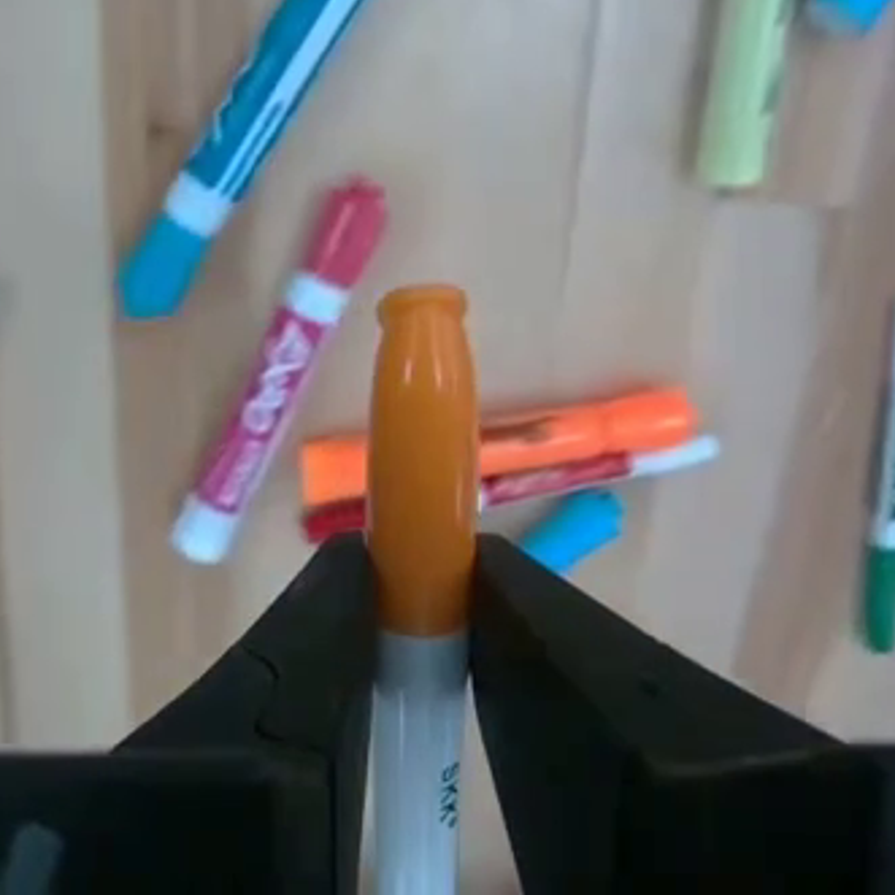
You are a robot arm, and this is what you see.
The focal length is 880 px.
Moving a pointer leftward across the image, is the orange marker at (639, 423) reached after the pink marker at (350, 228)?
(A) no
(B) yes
A
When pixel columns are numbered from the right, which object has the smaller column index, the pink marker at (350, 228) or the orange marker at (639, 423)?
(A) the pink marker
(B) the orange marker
B
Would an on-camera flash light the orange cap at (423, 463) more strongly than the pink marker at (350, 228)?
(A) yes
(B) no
A
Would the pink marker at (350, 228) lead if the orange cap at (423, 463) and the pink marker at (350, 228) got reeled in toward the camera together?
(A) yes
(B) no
B
